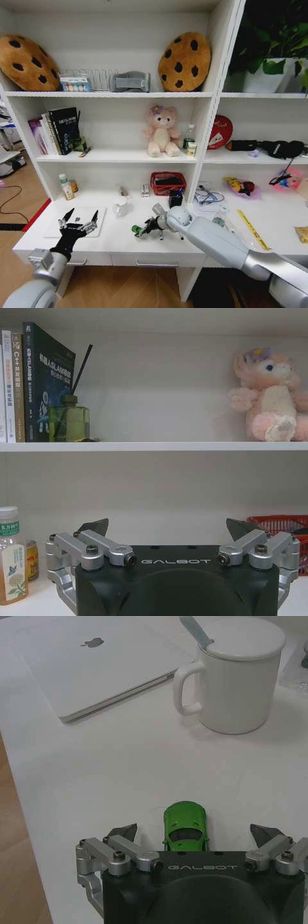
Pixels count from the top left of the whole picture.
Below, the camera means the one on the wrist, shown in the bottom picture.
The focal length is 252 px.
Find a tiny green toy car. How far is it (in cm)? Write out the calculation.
Position in the image: (185, 825)
Endpoints: (164, 826), (206, 826)
Apparent size = 206 - 164 = 42 px
True size ≈ 3.5 cm
Distance from the camera = focal length × true size / apparent size = 252 × 3.5 / 42 = 21.0 cm
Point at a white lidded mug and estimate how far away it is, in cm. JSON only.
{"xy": [237, 677], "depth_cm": 24.1}
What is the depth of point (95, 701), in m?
0.333
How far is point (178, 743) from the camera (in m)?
0.294
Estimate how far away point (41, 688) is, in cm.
36.2
